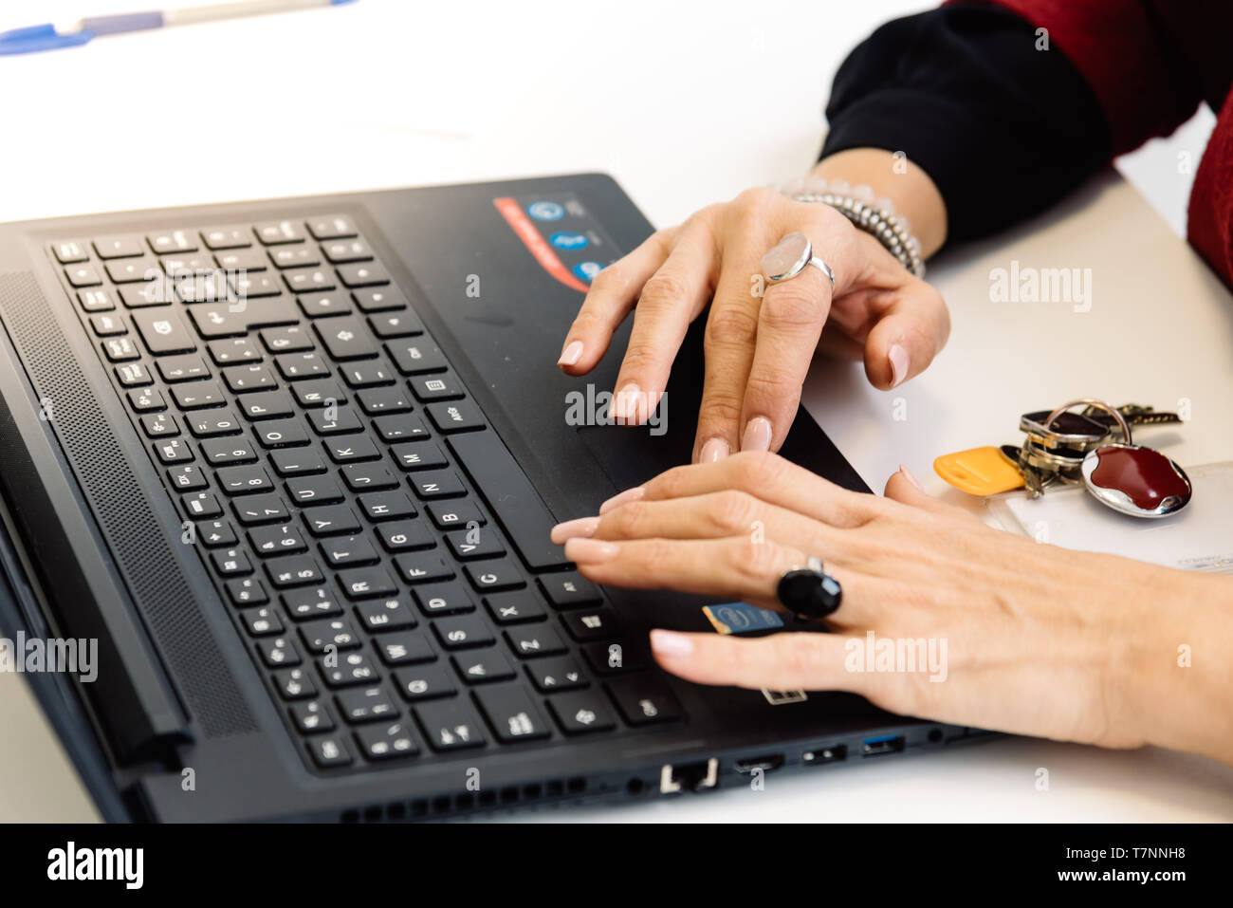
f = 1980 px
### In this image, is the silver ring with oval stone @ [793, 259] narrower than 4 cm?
Yes.

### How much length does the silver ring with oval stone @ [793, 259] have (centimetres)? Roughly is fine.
Approx. 3 cm.

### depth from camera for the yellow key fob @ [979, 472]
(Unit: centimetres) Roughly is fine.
Approx. 84 cm.

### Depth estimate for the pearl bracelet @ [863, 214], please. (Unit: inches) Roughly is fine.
Approx. 37 in.

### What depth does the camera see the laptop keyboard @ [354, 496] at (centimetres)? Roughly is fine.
Approx. 77 cm.

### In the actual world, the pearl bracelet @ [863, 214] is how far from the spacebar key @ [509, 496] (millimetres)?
Approx. 266 mm.

